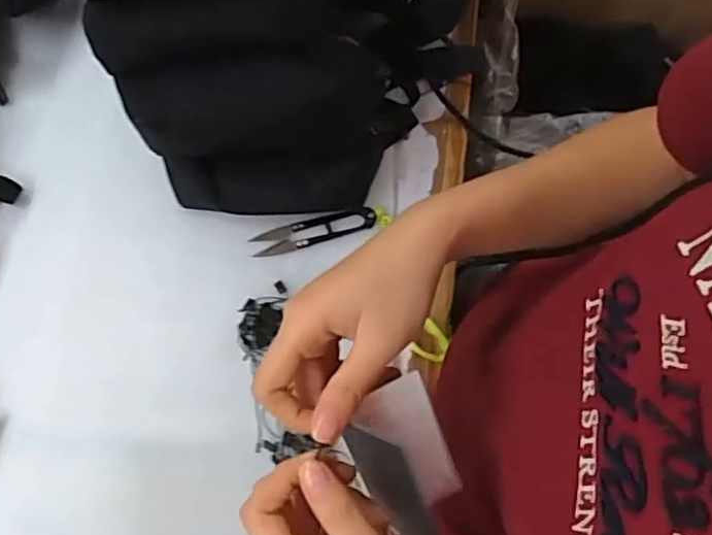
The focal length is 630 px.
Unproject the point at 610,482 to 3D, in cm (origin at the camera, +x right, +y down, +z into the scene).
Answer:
(11.0, 9.4, 29.3)

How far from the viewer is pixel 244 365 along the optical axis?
47.3 cm

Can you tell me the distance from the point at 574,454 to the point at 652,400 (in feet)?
0.224

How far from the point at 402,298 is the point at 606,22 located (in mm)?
995

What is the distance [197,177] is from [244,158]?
4.0 centimetres

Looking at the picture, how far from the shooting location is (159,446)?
45.5 centimetres

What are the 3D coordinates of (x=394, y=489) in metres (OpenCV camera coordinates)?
(0.019, 0.119, 0.351)

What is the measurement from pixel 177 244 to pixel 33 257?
0.368 feet

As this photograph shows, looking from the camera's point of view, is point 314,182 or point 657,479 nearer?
point 657,479

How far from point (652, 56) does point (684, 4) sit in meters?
0.093

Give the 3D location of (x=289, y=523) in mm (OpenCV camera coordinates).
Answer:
(-33, 123, 311)

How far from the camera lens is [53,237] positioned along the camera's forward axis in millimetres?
487

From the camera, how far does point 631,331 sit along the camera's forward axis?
0.295 meters

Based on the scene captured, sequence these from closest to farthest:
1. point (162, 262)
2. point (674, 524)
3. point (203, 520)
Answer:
point (674, 524) → point (203, 520) → point (162, 262)

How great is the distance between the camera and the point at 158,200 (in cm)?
51.2

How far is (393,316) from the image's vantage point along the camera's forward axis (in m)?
0.320

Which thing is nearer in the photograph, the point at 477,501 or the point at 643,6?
the point at 477,501

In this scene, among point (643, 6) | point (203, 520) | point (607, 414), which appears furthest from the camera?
point (643, 6)

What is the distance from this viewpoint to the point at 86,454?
0.447 m

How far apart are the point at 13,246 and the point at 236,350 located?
19.7cm

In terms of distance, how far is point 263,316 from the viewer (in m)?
0.487

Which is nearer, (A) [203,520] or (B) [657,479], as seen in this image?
(B) [657,479]

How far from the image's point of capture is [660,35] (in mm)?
1106
